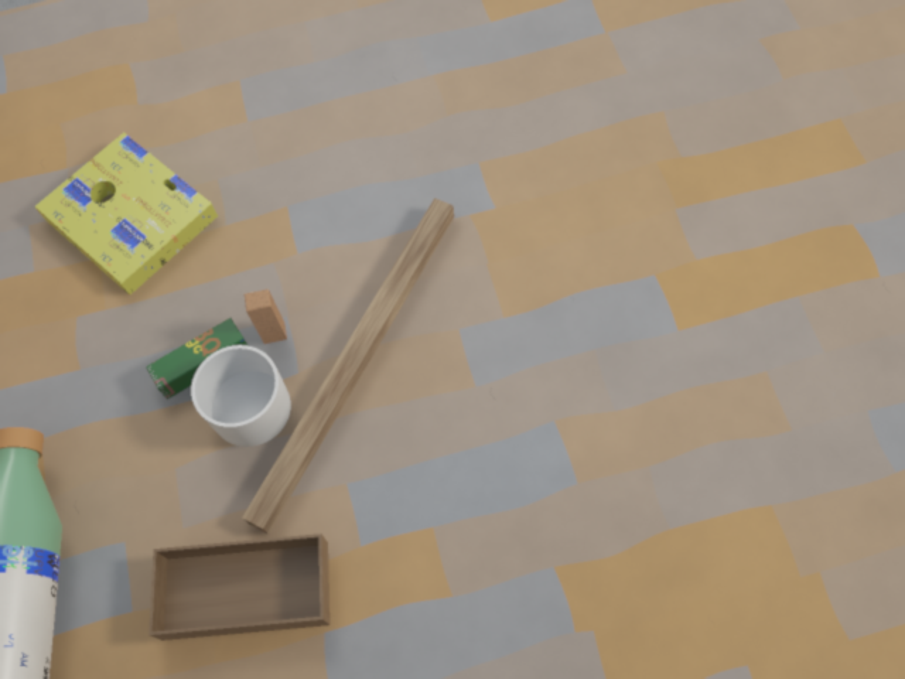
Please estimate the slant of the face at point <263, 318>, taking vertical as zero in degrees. 0°.
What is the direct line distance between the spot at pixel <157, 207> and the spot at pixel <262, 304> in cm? 14.4 centimetres.
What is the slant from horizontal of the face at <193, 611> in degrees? 0°.
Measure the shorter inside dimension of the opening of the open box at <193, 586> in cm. 4.8 centimetres.
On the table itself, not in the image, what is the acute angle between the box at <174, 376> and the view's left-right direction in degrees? 33°.
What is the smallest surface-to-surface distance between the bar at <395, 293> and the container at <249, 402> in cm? 1.3 centimetres.
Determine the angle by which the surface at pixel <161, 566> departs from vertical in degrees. 4°.
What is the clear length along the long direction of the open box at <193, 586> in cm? 10.1 centimetres.
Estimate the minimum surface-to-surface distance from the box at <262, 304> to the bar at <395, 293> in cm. 4.5 centimetres.
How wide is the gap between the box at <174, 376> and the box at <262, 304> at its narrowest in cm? 1.0 centimetres.
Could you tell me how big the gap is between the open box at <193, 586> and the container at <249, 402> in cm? 6.9 centimetres.
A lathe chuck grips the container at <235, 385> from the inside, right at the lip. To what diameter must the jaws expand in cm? 5.3 centimetres.
